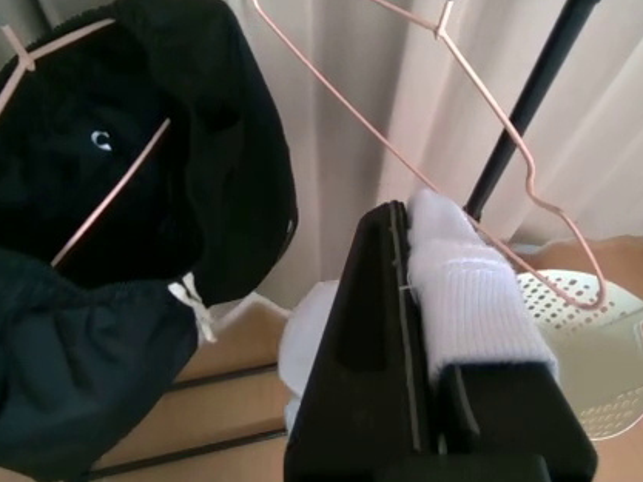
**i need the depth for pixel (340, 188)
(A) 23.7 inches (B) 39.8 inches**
(B)

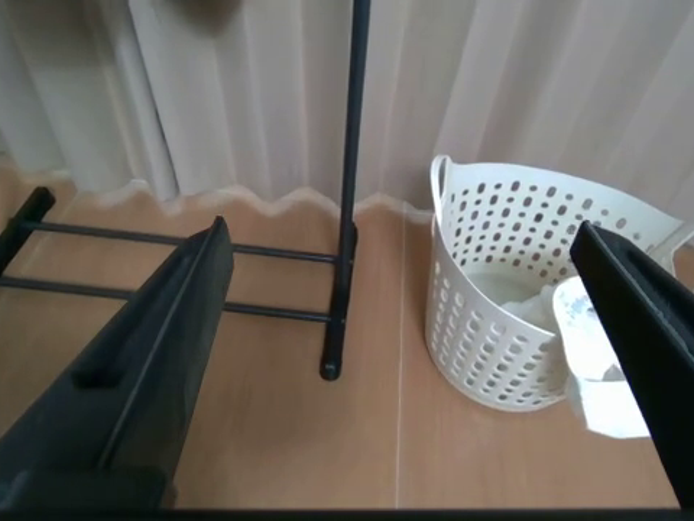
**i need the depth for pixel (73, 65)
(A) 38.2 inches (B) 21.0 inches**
(A)

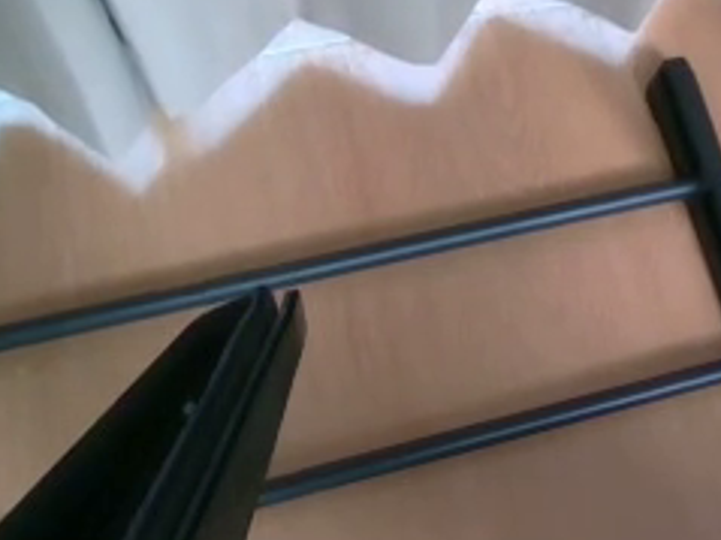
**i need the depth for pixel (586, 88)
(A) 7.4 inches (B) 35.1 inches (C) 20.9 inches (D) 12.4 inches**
(B)

